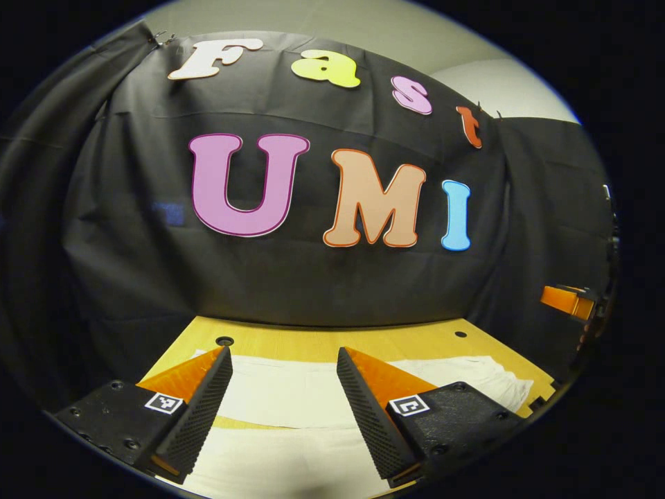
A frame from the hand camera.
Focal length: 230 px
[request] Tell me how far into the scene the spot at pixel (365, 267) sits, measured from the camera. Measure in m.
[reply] 0.631 metres
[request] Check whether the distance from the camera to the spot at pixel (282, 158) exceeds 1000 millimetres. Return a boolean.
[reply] false
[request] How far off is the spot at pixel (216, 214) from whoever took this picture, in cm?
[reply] 50.9 centimetres
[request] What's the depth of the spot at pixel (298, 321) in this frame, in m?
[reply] 0.639 metres
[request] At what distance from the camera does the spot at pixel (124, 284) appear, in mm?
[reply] 454 millimetres
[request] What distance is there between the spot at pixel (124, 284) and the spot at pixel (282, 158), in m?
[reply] 0.652 metres
